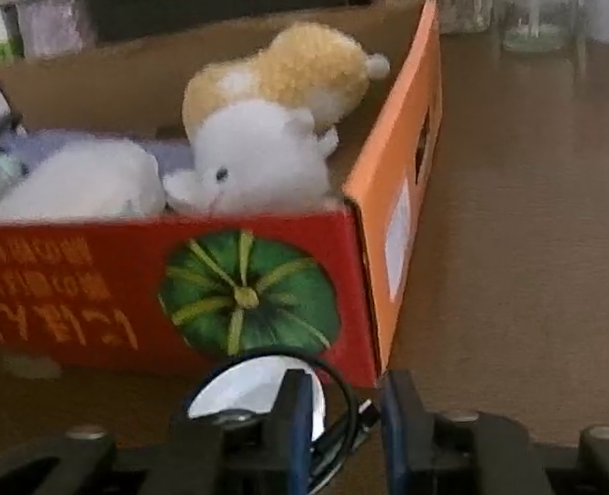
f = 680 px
For the surface at x=556, y=323 versus the surface at x=457, y=55, the deeper object is the surface at x=457, y=55.
The surface at x=360, y=88 sits 353 mm from the camera.
Comparing the surface at x=220, y=319 and the surface at x=127, y=110, the smaller distance from the camera belongs to the surface at x=220, y=319.
In the real scene, the surface at x=360, y=88 and the surface at x=556, y=323 are separated by 174 mm, point to point.
In this image, the depth of the surface at x=596, y=200 is roughly 295 mm.
The surface at x=220, y=319 and the surface at x=182, y=288 sit about 16 mm from each other.
From where the picture was taken, the surface at x=182, y=288 is about 215 mm away.
The 3D distance between the surface at x=596, y=200 and the surface at x=457, y=55 comes to 239 mm.
